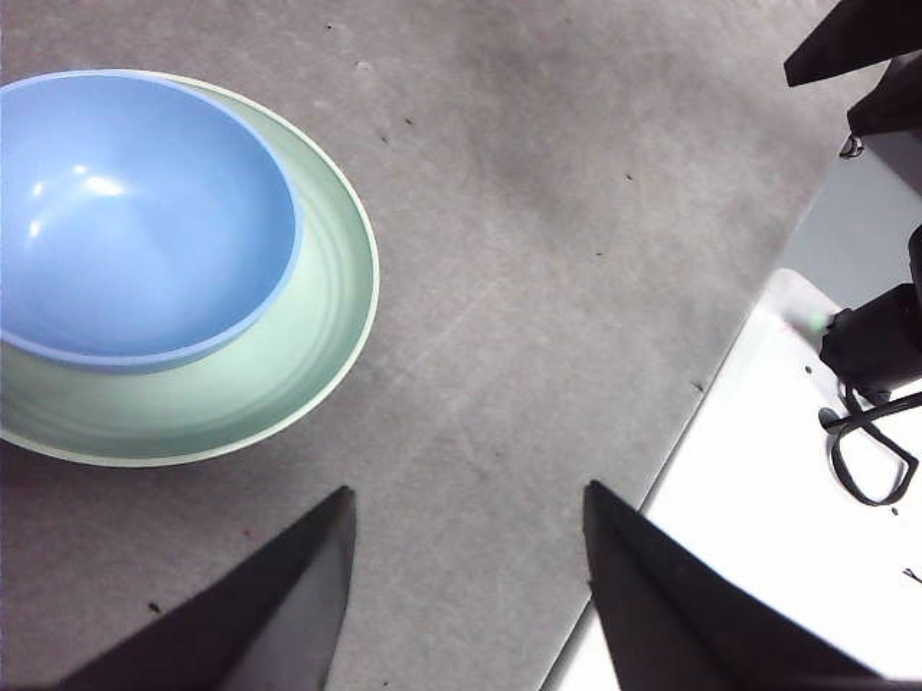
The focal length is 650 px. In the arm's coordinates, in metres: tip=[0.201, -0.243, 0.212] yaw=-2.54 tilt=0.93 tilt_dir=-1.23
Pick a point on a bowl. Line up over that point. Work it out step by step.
Bowl: pixel (128, 216)
Going straight down, the gripper lands at: (330, 629)
Offset right in the picture ~ -0.110 m
Offset up in the picture ~ 0.158 m
Picture right, in the arm's axes = (cos(yaw), sin(yaw)) = (cos(-2.54), sin(-2.54)) = (-0.824, -0.566)
Picture up, in the arm's axes = (-sin(yaw), cos(yaw)) = (0.566, -0.824)
Move = offset right * picture right + offset up * picture up = -0.110 * (-0.824, -0.566) + 0.158 * (0.566, -0.824) = (0.180, -0.068) m
New position = tip + move = (0.201, -0.243) + (0.180, -0.068) = (0.381, -0.311) m
Length of the move = sqrt(0.180**2 + (-0.068)**2) = 0.192 m
Lined up already (within 0.02 m)? 0.192 >= 0.02, so no
